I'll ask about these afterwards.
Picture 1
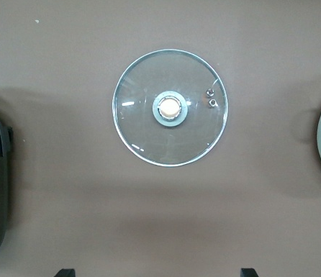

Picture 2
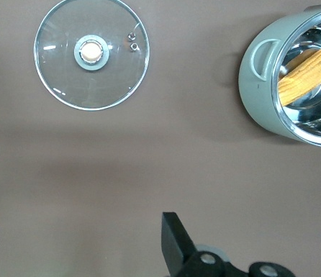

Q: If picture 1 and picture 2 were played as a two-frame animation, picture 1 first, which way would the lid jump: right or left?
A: left
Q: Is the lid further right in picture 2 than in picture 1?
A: no
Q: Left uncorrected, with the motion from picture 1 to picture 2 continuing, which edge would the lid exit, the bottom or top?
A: top
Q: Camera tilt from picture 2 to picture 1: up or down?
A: up
